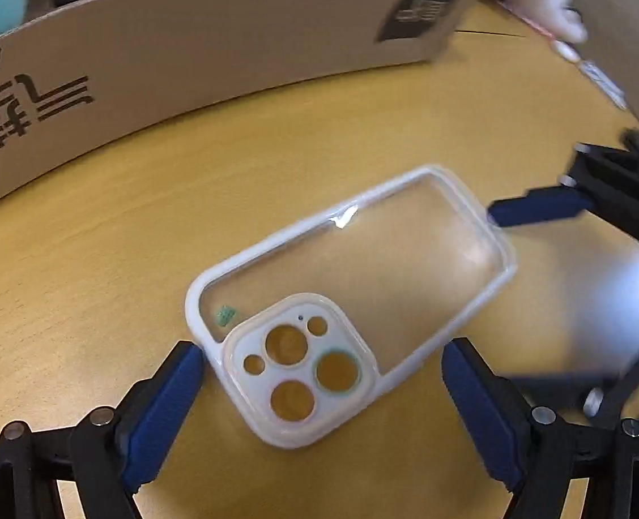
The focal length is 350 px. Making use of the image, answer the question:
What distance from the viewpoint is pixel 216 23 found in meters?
0.122

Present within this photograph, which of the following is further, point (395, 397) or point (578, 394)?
point (395, 397)

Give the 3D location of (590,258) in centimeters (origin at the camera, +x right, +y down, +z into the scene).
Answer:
(19.6, 0.2, 19.6)

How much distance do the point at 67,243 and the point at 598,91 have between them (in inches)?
28.00

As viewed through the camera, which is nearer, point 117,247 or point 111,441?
point 111,441

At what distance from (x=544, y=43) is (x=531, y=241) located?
49.8cm

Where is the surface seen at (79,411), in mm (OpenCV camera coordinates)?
(-92, 59, 101)

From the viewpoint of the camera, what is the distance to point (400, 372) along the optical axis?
134 mm

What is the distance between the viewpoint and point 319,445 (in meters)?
0.117

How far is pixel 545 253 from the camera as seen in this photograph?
0.186 m

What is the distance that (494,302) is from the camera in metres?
0.161

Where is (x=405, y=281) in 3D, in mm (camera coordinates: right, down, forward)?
(39, 10, 155)

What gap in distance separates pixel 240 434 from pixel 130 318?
61mm

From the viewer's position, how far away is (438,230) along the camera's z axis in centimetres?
17.2

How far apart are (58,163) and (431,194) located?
7.80 inches

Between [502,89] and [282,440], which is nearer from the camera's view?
[282,440]

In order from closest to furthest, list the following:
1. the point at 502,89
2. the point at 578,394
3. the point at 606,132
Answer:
the point at 578,394
the point at 502,89
the point at 606,132

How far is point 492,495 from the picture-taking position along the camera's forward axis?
0.385 ft

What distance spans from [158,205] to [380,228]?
104mm

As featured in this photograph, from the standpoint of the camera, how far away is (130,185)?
14.5 cm

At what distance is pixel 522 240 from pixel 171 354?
0.634 ft

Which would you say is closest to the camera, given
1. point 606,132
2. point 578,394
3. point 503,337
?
point 578,394

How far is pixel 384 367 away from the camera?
13.6 cm
